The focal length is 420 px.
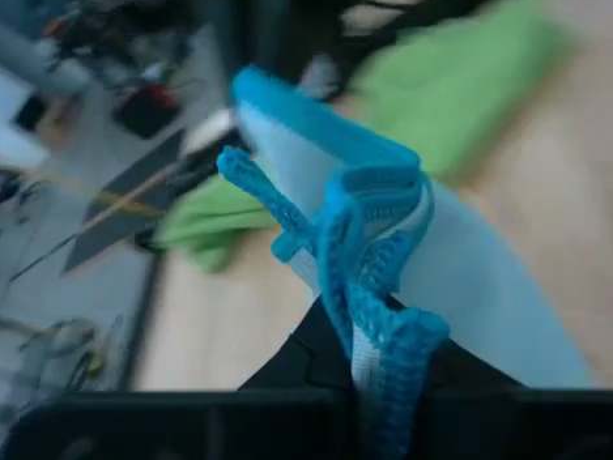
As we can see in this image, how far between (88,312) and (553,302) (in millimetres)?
3169

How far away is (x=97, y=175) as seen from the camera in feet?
14.281

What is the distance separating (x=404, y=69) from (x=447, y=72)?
5.1 cm

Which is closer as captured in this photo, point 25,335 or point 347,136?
point 347,136

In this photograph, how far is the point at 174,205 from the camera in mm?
698

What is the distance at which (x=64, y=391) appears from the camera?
253.6 centimetres

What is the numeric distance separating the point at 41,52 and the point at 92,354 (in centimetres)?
349.6

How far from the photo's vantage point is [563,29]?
0.361 meters

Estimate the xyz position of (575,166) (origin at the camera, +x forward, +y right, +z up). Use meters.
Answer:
(0.301, 0.196, 0.046)

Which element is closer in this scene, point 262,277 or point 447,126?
point 447,126

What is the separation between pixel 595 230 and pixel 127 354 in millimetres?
541

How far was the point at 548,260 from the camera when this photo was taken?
0.923 ft

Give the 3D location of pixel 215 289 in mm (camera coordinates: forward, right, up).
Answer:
(528, -113, -74)

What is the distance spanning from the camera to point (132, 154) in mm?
3995

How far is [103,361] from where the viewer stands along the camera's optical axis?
2448 mm

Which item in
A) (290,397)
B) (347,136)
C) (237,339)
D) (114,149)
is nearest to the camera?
(290,397)

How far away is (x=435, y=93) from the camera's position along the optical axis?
1.318ft

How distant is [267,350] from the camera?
0.414 meters

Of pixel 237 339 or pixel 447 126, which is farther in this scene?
pixel 237 339

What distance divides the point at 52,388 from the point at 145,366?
8.727 feet

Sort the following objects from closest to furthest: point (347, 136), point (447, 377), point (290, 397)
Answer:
point (290, 397) → point (447, 377) → point (347, 136)

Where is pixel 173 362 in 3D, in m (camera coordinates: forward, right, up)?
(0.510, -0.160, -0.160)

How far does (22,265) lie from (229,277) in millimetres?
5191
